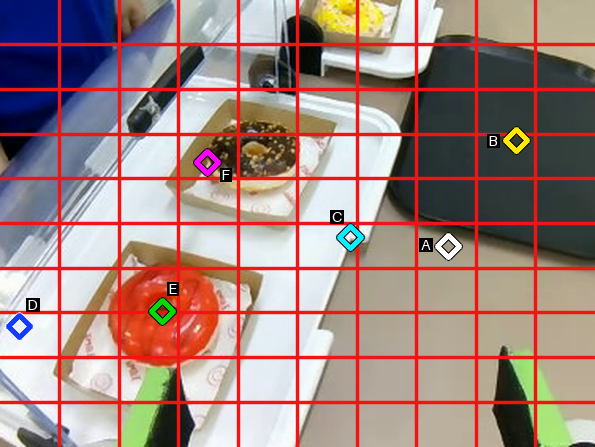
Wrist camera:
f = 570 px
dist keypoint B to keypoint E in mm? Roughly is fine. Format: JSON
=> {"result_mm": 436}
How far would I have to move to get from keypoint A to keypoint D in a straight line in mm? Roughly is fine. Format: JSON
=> {"result_mm": 407}
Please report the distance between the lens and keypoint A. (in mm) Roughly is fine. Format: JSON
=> {"result_mm": 533}
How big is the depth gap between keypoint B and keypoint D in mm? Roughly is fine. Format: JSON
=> {"result_mm": 151}
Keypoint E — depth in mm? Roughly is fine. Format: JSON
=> {"result_mm": 461}
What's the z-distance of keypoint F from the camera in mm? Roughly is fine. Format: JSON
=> {"result_mm": 575}
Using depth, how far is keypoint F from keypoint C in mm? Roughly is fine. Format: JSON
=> {"result_mm": 167}
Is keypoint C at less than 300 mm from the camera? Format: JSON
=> {"result": false}
